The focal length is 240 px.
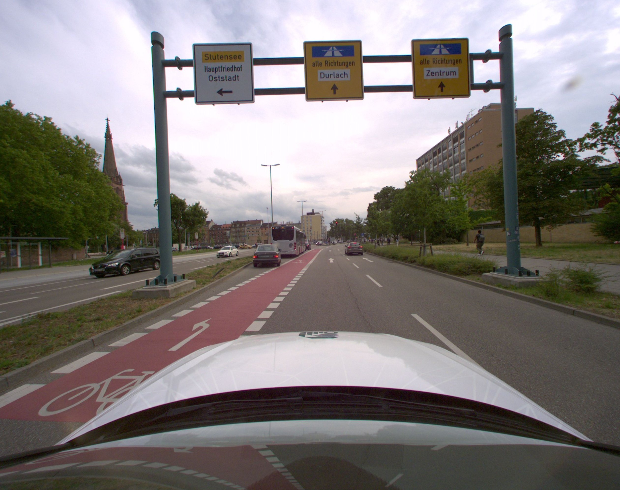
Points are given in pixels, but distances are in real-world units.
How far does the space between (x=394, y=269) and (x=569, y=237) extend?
27337mm

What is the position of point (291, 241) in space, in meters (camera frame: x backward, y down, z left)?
(-23.24, -0.37, 1.80)

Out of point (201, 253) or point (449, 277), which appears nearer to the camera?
point (449, 277)

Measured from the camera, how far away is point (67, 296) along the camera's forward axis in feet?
27.5

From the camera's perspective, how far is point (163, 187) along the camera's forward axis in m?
7.17

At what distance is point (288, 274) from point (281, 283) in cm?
246

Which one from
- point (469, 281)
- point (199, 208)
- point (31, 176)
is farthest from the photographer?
point (199, 208)

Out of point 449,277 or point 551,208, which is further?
point 551,208

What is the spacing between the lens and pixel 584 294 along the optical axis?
5612 millimetres

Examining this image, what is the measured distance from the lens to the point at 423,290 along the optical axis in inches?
280

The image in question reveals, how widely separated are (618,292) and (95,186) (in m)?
49.1

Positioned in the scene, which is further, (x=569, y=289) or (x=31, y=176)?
(x=31, y=176)

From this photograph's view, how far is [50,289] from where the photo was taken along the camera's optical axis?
11089 mm

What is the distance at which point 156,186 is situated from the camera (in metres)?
7.03

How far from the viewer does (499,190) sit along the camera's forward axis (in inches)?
792

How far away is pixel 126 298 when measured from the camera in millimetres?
6502

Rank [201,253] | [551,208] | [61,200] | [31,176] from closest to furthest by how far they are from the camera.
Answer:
[551,208]
[31,176]
[61,200]
[201,253]

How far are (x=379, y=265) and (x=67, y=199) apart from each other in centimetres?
3602

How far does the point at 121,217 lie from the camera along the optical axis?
156 ft

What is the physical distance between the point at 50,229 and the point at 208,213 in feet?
71.3

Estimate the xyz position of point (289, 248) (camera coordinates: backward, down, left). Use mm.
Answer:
(-23268, 376, 1968)

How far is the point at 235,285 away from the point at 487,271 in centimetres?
962

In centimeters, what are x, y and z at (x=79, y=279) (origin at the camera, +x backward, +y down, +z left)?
(-1466, 205, 1384)
